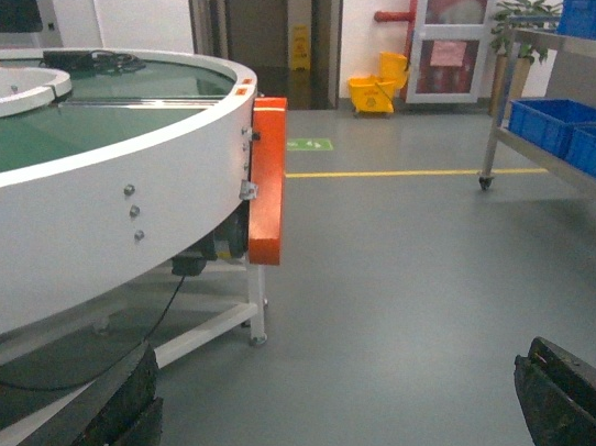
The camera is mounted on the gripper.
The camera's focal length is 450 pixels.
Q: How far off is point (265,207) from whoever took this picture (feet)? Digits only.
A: 3.8
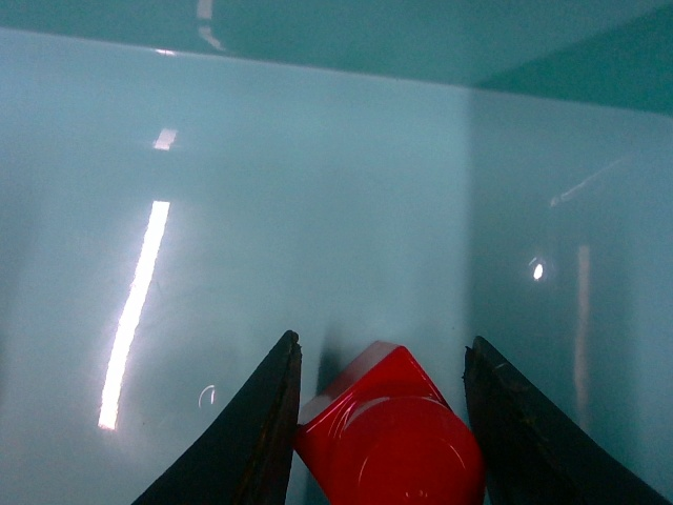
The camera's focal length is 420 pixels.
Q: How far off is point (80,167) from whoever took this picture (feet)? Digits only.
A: 0.4
